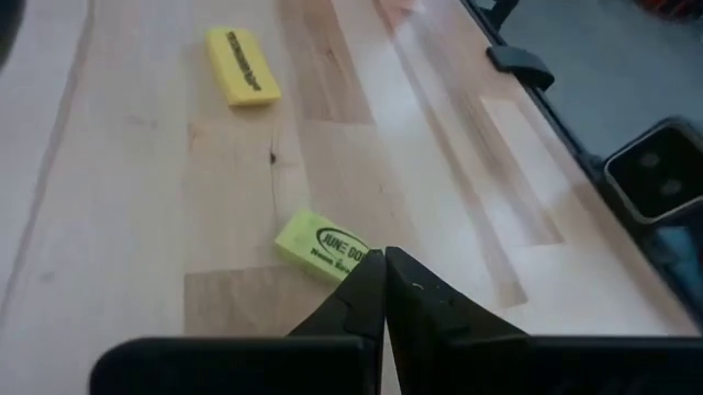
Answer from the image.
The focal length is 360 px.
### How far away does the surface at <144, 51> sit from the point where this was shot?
0.167 metres

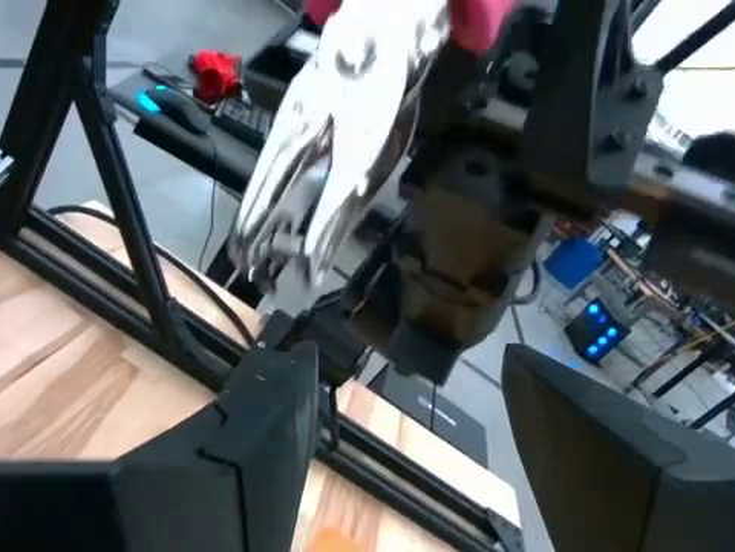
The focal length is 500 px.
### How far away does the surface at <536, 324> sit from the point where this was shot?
4.549 metres

